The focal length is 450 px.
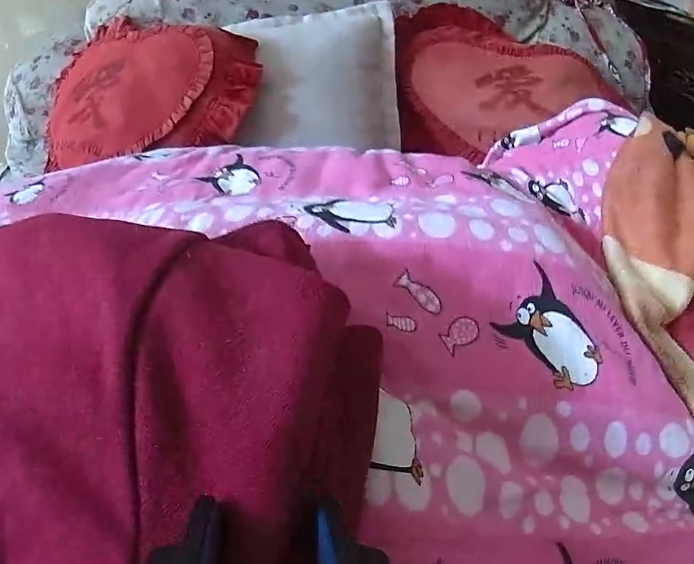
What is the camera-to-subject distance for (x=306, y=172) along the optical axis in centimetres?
31.8

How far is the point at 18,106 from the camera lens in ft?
2.37

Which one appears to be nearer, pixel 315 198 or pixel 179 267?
pixel 179 267

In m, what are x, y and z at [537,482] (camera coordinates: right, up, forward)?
(0.085, -0.078, 0.168)

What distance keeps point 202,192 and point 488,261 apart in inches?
7.79

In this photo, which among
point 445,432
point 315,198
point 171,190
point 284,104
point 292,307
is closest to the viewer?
point 292,307

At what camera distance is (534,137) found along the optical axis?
0.42m

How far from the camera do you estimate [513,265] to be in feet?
0.70

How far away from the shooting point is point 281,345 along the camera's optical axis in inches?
5.22

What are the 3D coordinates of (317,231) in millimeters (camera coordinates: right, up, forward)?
(-15, 26, 234)

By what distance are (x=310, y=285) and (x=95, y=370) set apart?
0.08 metres

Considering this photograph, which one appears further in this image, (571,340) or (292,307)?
(571,340)

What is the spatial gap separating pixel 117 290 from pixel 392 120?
0.62 meters

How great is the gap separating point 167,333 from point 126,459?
0.04 metres

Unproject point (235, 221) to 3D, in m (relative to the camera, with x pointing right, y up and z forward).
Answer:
(-0.061, 0.035, 0.250)

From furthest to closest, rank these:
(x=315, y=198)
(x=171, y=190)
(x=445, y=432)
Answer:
(x=171, y=190)
(x=315, y=198)
(x=445, y=432)

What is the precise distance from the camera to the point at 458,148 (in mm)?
686

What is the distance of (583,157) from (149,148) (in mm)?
520

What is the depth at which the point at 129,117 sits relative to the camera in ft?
1.87

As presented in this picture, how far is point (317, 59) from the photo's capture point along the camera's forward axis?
2.078ft

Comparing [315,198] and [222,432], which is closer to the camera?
[222,432]

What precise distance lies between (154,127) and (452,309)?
52.4cm

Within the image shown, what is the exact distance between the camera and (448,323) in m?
0.20
